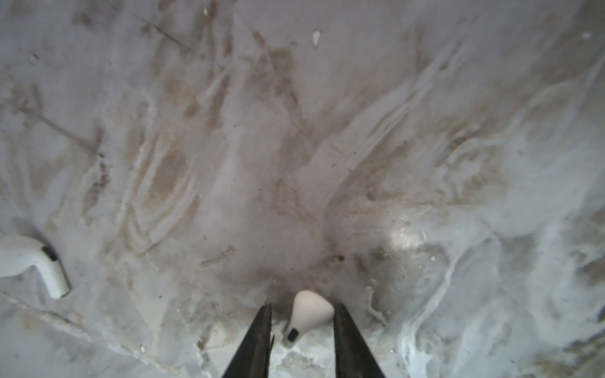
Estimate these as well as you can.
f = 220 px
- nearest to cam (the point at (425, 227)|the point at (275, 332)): The point at (425, 227).
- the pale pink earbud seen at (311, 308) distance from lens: 3.7 inches.
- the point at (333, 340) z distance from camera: 3.9 inches.
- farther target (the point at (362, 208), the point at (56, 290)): The point at (56, 290).
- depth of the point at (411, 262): 3.4 inches.
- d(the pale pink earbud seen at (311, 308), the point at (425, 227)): 2.2 inches.
